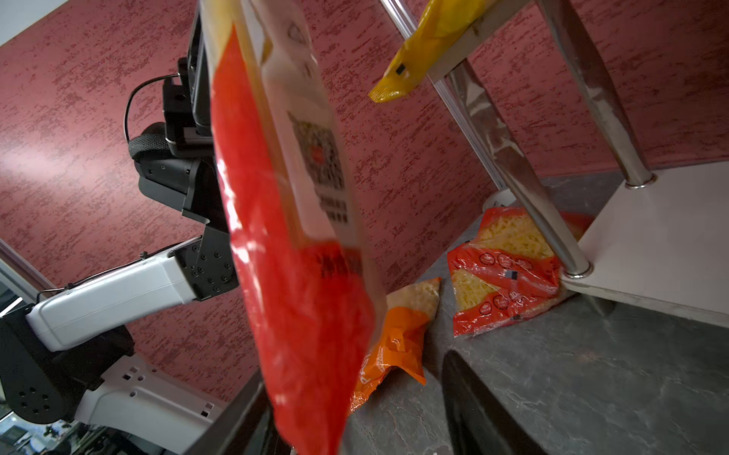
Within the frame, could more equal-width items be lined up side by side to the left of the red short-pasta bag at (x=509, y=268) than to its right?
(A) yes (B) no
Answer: A
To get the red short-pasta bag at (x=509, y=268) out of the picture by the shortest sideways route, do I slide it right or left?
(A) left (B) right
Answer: B
